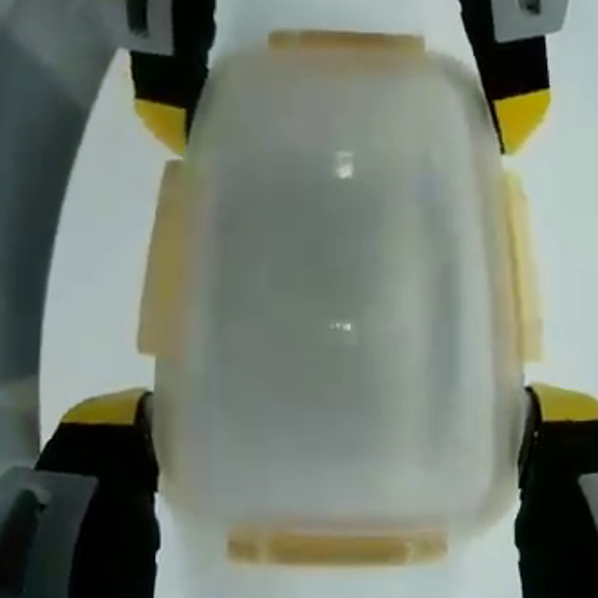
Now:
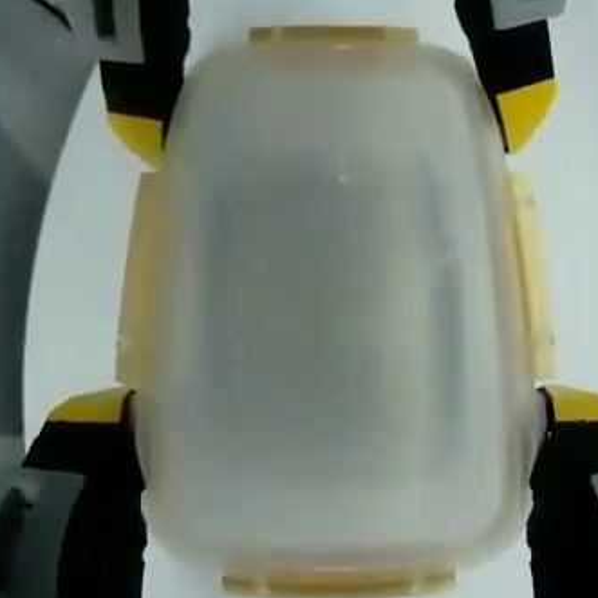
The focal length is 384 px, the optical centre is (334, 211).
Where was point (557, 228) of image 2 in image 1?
hidden
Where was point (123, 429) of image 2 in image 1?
on the gripper
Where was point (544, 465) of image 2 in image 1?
on the gripper
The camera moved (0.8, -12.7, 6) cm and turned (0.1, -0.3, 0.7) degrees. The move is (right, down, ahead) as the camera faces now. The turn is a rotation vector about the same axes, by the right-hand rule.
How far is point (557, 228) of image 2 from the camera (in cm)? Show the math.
Same point in image 1: hidden, so can't triangulate
Depth ≈ 17.9 cm
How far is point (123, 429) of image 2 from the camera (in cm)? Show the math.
Same point in image 1: it moves with the camera, so can't triangulate
Depth ≈ 9.1 cm
